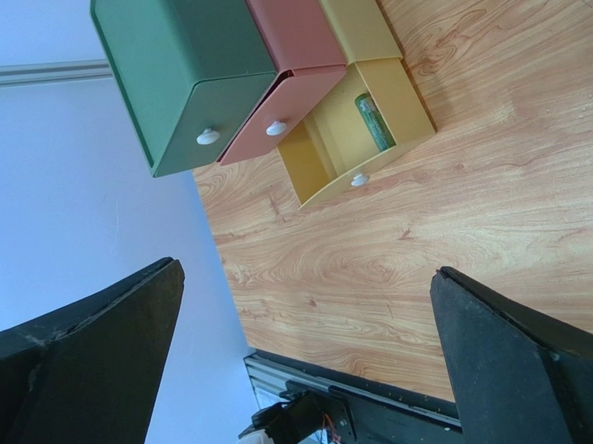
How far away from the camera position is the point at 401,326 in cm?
53.7

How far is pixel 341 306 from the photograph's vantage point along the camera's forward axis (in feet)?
2.081

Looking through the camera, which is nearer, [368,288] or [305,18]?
[305,18]

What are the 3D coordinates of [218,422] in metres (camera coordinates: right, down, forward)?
(-0.179, 0.465, 1.002)

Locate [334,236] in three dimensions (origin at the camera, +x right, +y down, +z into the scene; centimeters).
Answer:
(5.4, 2.0, 60.1)

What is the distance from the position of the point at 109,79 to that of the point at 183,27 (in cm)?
74.8

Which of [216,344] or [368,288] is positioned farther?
[216,344]

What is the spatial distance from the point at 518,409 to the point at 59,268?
0.957 metres

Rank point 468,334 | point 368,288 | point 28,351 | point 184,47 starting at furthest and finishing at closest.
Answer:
point 368,288 → point 184,47 → point 468,334 → point 28,351

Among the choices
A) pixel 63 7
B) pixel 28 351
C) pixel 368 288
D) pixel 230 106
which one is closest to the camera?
pixel 28 351

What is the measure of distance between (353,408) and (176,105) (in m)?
0.547

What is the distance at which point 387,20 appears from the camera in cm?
42.0

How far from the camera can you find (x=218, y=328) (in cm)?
101.4

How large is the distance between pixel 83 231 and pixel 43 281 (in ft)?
0.400

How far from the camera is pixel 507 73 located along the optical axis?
0.339m

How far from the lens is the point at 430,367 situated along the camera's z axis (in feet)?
1.684

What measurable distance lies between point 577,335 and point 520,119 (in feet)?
1.015

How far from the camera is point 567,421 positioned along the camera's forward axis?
0.067 metres

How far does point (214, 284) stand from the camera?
3.331 feet

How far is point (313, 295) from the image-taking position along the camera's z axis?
69.3cm

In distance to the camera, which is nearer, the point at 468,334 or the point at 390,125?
the point at 468,334

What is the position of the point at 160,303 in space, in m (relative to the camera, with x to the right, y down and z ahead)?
(-0.040, 0.024, 0.127)

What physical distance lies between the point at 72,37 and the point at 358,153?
0.756 meters
